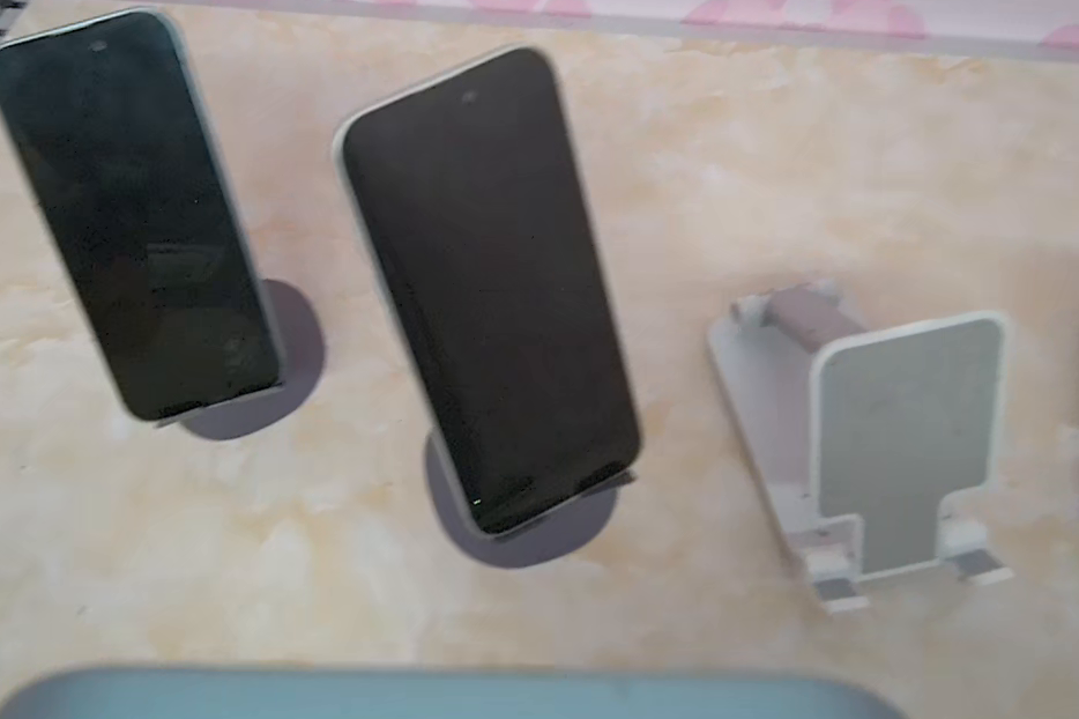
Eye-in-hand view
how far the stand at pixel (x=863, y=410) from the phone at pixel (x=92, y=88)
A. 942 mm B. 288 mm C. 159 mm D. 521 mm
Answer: B
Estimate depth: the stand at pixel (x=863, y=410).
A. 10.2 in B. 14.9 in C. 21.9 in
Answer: A
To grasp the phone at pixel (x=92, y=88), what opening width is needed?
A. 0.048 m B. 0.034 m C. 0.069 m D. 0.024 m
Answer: C
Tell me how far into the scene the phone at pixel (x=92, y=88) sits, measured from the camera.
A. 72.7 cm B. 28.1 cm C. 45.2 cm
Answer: B
